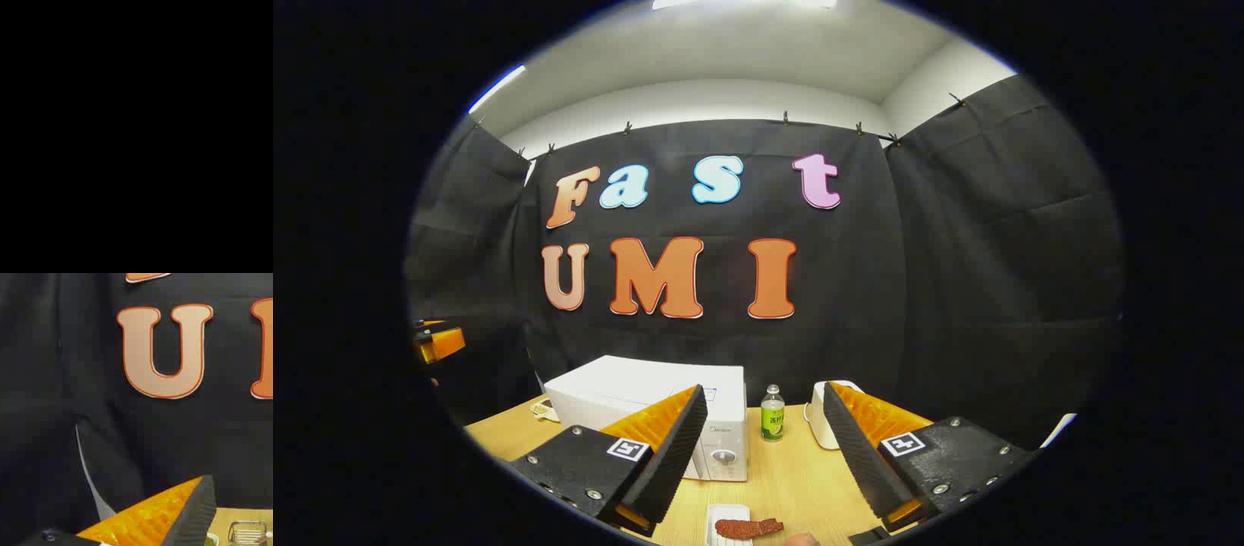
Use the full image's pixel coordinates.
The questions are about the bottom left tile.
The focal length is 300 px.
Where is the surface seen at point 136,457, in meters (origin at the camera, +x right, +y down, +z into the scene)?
(-0.009, 0.188, 1.060)

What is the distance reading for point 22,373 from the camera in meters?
0.892

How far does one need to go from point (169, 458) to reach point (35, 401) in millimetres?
476

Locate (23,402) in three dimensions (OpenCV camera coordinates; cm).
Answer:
(-36.1, -0.4, 89.5)

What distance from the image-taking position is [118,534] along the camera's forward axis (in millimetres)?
109

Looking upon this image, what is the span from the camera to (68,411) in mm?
1065

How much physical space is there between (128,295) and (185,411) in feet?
1.523

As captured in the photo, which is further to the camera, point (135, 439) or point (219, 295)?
point (135, 439)

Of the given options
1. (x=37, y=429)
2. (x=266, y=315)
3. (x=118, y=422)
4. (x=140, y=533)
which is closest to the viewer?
(x=140, y=533)

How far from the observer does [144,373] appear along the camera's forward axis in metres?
0.937

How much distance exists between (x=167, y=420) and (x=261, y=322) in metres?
0.445

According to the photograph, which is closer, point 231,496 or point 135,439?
point 231,496

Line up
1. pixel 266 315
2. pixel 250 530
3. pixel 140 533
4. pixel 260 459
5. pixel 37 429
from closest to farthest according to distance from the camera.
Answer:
pixel 140 533 → pixel 250 530 → pixel 266 315 → pixel 260 459 → pixel 37 429

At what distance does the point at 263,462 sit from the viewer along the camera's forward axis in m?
0.830

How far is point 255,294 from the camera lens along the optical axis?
741mm

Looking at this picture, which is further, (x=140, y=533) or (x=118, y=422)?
(x=118, y=422)

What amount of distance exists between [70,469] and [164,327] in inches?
25.52

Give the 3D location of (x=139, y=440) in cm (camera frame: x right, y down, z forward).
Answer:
(0.5, 11.6, 101.4)

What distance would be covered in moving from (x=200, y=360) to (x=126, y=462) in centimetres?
51.2

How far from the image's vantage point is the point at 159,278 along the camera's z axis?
869 millimetres

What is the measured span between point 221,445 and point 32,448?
594 mm

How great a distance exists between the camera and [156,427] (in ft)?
3.178

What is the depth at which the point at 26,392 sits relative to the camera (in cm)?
90.5
